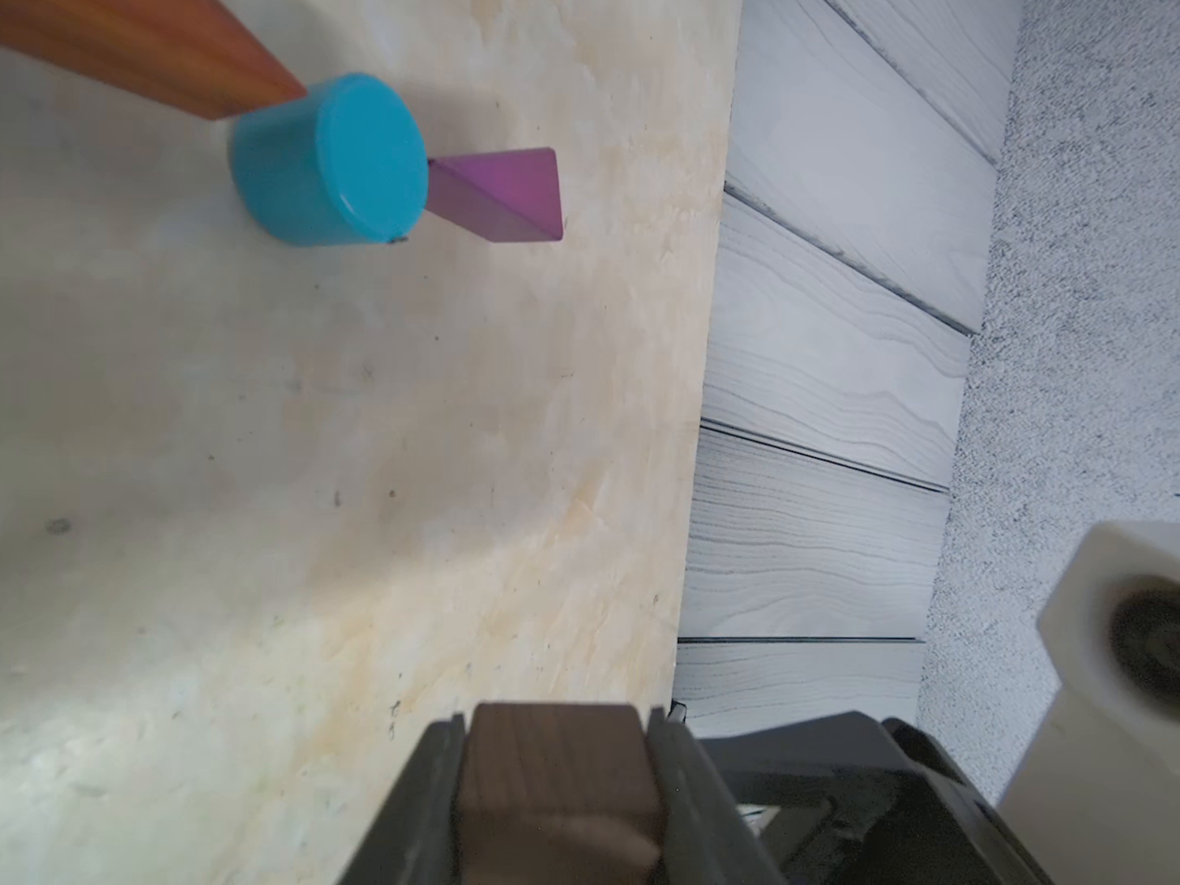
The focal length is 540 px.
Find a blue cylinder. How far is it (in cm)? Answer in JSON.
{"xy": [329, 164], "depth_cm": 9.4}
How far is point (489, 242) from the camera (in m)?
0.192
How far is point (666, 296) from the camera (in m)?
0.376
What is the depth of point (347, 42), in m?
0.131
